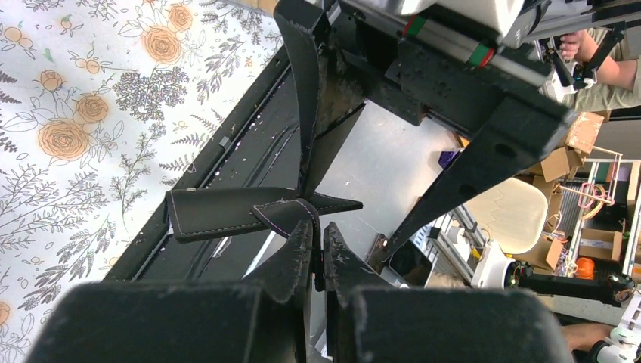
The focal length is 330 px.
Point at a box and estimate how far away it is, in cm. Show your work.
Pixel: (602, 242)
Edges: (599, 258), (602, 230)
Size in the image = sqrt((602 - 599)^2 + (258 - 230)^2) = 28 px
Actual size ≈ 29.2 cm
Distance = focal length * actual size / size in the image = 330 * 29.2 / 28 = 344.1 cm
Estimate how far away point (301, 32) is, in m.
0.127
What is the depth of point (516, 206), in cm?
148.1
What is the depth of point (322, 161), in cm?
19.7
